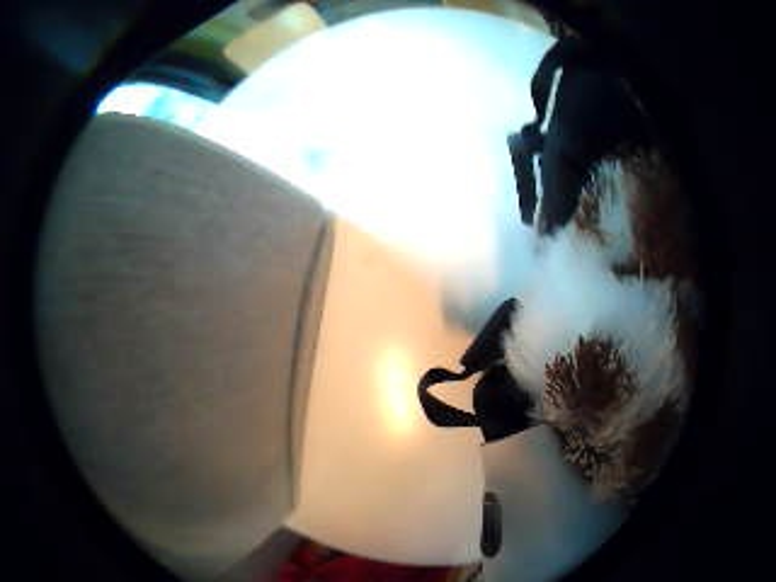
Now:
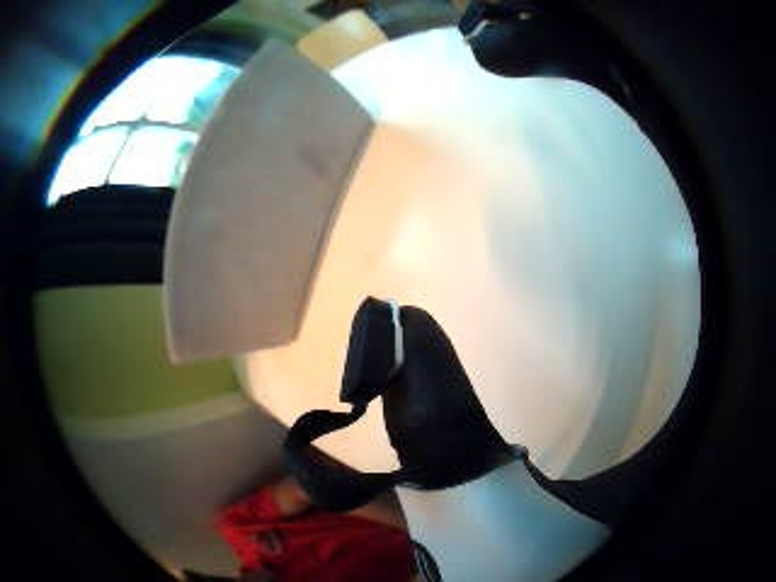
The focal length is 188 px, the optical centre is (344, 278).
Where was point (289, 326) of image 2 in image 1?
[278, 482]
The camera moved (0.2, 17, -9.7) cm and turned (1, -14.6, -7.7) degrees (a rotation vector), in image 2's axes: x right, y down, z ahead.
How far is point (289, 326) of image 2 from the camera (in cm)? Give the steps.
In image 1: (278, 482)
Lens distortion: too large to triangulate
Depth by eye ≈ 25.3 cm
